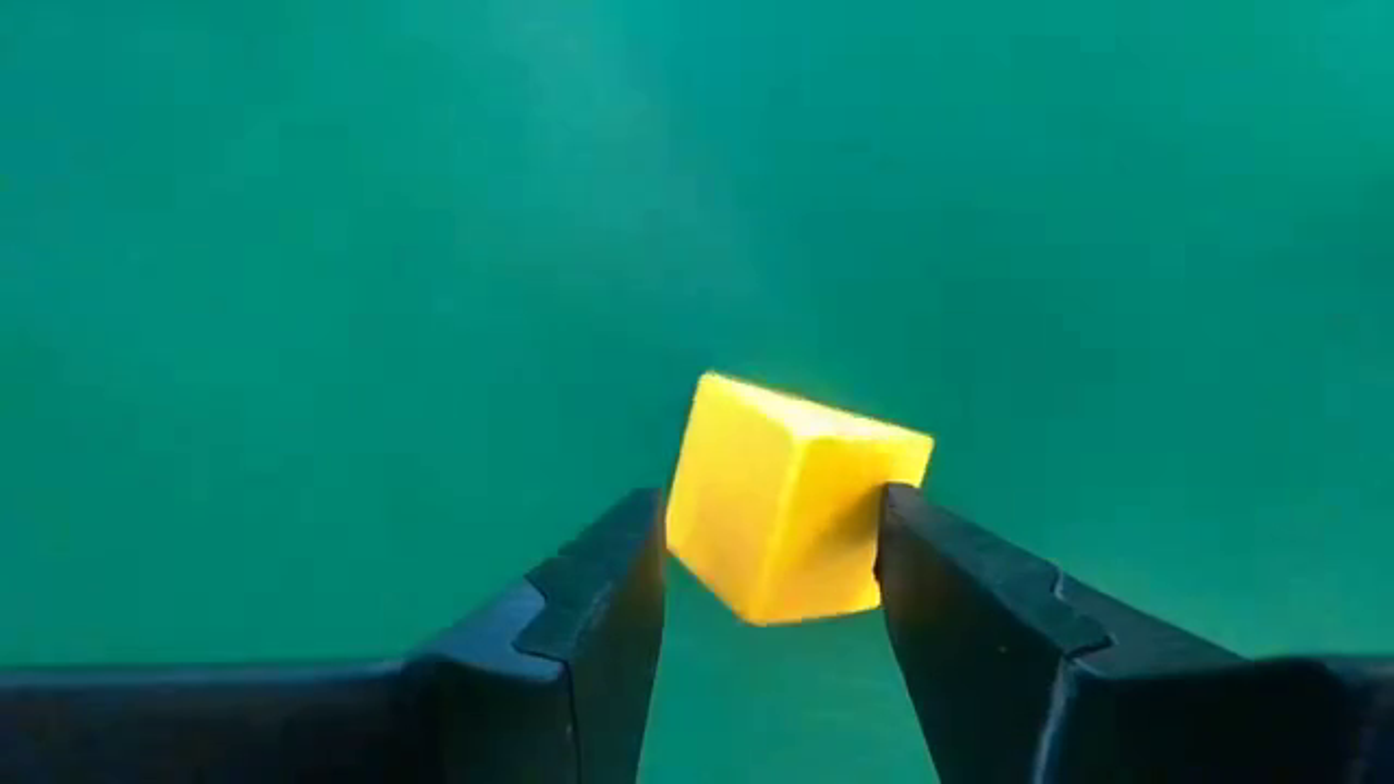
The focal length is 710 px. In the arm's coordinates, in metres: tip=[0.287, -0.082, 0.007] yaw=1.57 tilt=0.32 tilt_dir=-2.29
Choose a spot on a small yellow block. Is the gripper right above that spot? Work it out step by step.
Small yellow block: at (789, 523)
Where the gripper would land: (780, 512)
Offset right in the picture: about 0.002 m
Offset up in the picture: about 0.001 m
Picture right, in the arm's axes = (cos(yaw), sin(yaw)) = (cos(1.57), sin(1.57)) = (0.001, 1.000)
Picture up, in the arm's axes = (-sin(yaw), cos(yaw)) = (-1.000, 0.001)
Move = offset right * picture right + offset up * picture up = 0.002 * (0.001, 1.000) + 0.001 * (-1.000, 0.001) = (-0.001, 0.002) m
New position = tip + move = (0.287, -0.082) + (-0.001, 0.002) = (0.286, -0.080) m
Distance to move = sqrt((-0.001)^2 + 0.002^2) = 0.002 m
Lined up (within 0.02 m)? 0.002 < 0.02, so yes
